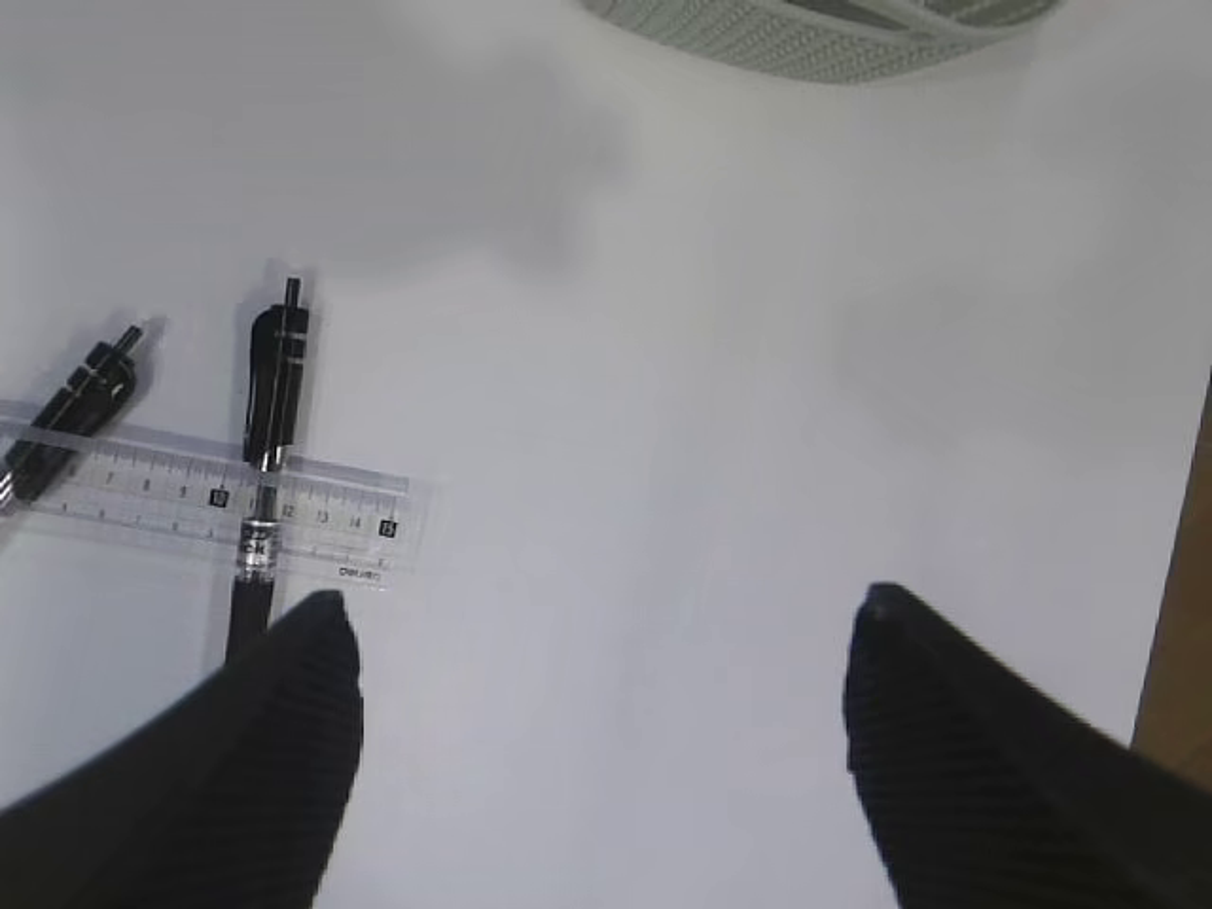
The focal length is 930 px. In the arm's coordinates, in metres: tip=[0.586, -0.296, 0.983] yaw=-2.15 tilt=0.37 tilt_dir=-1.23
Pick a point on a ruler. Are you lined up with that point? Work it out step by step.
Ruler: at (141, 487)
Where the gripper would land: (454, 420)
Error right in the image ≈ -0.093 m
Error up in the image ≈ -0.017 m
Image right, in the arm's axes = (cos(yaw), sin(yaw)) = (cos(-2.15), sin(-2.15)) = (-0.547, -0.837)
Image up, in the arm's axes = (-sin(yaw), cos(yaw)) = (0.837, -0.547)
Move = error right × image right + error up × image up = -0.093 × (-0.547, -0.837) + (-0.017) × (0.837, -0.547) = (0.037, 0.087) m
New position = tip + move = (0.586, -0.296) + (0.037, 0.087) = (0.623, -0.209) m
Distance to move = √(0.037² + 0.087²) = 0.095 m
Lined up (within 0.02 m)? 0.095 ≥ 0.02, so no
